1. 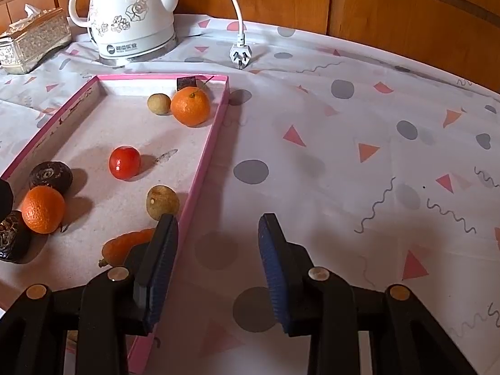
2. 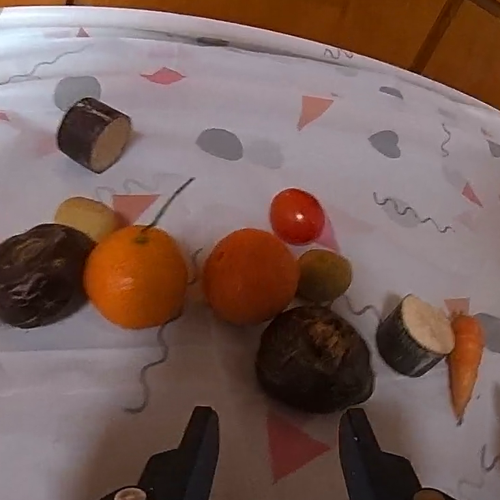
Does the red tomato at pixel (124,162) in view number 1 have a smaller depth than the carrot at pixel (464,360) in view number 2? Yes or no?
no

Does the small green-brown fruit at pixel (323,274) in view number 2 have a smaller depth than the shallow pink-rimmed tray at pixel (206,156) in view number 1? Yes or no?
yes

